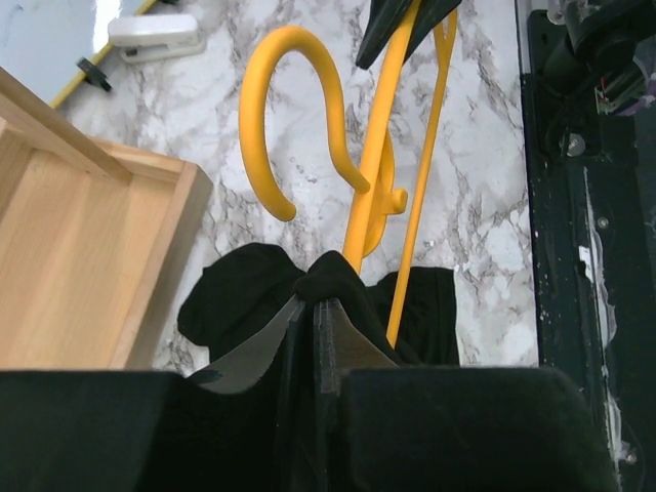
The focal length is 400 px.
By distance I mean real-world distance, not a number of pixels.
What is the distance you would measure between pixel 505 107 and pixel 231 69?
0.342 metres

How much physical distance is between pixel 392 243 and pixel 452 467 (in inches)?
16.62

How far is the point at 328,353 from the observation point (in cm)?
8.8

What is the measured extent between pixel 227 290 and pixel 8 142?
29.6 centimetres

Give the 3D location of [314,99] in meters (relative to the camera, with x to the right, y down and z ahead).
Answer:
(-0.022, -0.185, 0.489)

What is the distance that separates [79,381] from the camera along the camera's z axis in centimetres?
3.3

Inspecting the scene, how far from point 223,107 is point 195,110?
35 millimetres

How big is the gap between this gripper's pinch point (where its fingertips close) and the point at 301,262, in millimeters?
295

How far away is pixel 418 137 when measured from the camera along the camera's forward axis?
1.561ft

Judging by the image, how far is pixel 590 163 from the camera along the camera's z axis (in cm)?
46.3

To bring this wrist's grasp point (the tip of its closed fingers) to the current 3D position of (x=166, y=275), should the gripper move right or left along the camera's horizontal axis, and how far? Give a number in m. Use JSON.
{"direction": "left", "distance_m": 0.160}

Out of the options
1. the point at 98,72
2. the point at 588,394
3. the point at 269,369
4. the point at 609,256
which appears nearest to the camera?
the point at 269,369

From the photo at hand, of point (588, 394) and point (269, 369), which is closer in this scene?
point (269, 369)

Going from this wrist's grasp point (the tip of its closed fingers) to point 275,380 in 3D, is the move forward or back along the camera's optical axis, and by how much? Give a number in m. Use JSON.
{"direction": "back", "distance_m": 0.074}

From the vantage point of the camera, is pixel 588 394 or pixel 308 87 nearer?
pixel 588 394

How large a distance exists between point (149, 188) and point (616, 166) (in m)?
0.541

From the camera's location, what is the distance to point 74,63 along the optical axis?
1.521 feet

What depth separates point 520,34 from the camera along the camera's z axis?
50.6 centimetres

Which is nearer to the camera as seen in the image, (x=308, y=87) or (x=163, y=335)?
(x=163, y=335)

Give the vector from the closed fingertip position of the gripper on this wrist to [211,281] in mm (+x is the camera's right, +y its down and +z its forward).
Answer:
(-119, 13, 272)

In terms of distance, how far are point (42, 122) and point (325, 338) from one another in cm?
35.4

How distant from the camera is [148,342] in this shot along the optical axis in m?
0.402

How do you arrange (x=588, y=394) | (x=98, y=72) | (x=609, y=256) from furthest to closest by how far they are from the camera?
(x=98, y=72)
(x=609, y=256)
(x=588, y=394)

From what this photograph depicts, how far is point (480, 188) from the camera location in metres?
0.460

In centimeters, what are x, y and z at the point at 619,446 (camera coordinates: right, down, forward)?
(28.5, 19.3, 39.4)

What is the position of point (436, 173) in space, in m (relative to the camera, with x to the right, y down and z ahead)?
(0.121, -0.090, 0.465)

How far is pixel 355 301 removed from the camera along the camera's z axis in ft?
0.504
